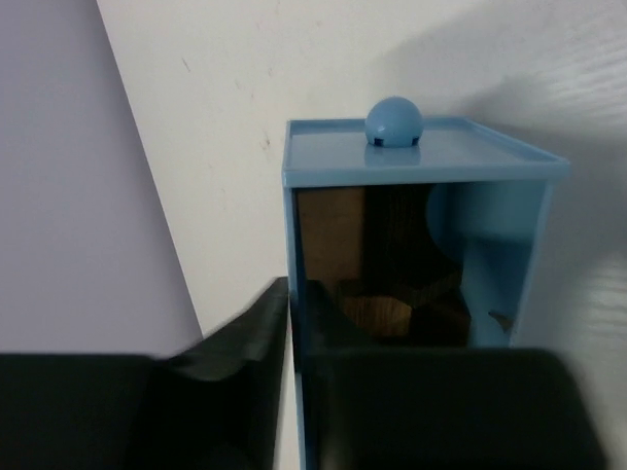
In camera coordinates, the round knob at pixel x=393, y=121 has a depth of 0.128 metres.
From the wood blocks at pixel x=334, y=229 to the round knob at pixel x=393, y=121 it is 0.047 metres.
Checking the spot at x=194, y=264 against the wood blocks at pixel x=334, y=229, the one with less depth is the wood blocks at pixel x=334, y=229.
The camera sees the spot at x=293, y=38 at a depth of 0.236 metres.
